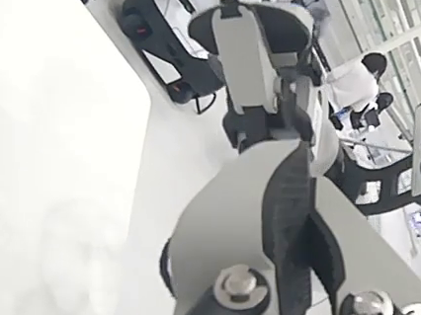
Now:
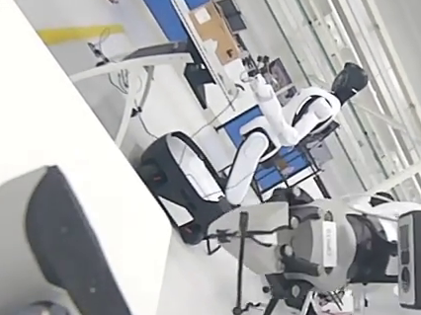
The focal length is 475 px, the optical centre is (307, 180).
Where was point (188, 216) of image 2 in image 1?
[175, 74]
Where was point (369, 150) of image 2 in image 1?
[368, 8]
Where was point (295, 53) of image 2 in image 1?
out of view
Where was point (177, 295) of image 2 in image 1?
[164, 158]
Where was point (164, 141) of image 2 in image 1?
out of view
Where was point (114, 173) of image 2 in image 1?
[76, 38]
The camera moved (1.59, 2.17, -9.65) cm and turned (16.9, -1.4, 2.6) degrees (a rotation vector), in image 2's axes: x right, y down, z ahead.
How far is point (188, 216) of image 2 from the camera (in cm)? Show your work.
Match in image 1: (175, 74)
Lens distortion: small
With the camera's turn undone = (175, 74) rotated by (-16.9, 1.4, -2.6) degrees = (189, 222)
Parallax in y = 222 - 216 = 6 px, too small to triangulate
Depth by eye ~ 290.5 cm
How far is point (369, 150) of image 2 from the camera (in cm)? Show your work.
Match in image 1: (368, 8)
Lens distortion: small
With the camera's turn undone = (368, 8) rotated by (-16.9, 1.4, -2.6) degrees = (372, 152)
Parallax in x = 372 - 369 = 3 px, too small to triangulate
Depth by eye ~ 627.6 cm
